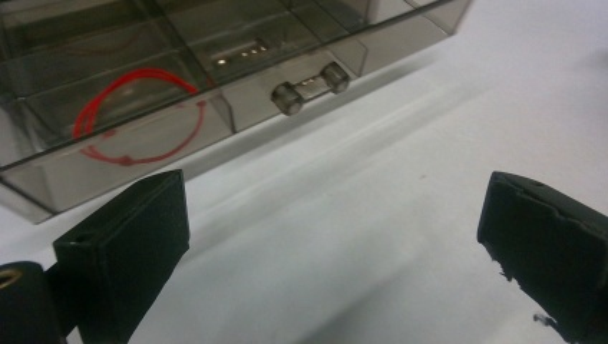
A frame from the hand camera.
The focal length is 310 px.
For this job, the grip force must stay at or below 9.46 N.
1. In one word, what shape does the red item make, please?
Loop
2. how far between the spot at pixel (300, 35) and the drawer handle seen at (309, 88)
0.093 m.
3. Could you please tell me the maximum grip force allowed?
9.46 N
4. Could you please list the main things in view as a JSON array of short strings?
["smoky see-through container with compartments", "handle with two rounded ends", "thin red loop", "white surface", "two black gripper jaws"]
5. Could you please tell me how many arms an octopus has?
An octopus has eight arms.
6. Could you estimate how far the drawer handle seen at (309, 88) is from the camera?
0.133 m.
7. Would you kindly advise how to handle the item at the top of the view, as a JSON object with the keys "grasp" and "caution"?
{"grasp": "close the jaws gently on the two rounded ends at the front", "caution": "move slowly and avoid squeezing hard, as the see-through walls look like they could crack or scratch"}
